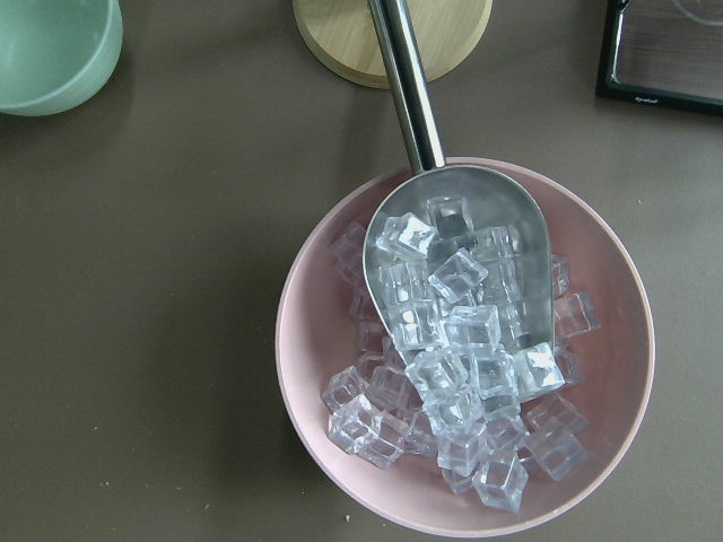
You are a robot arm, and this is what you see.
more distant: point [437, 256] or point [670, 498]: point [670, 498]
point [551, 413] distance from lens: 12 inches
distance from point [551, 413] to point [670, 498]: 5 inches
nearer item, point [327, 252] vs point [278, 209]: point [327, 252]
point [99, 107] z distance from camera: 16 inches
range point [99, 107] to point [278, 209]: 6 inches
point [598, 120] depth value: 15 inches
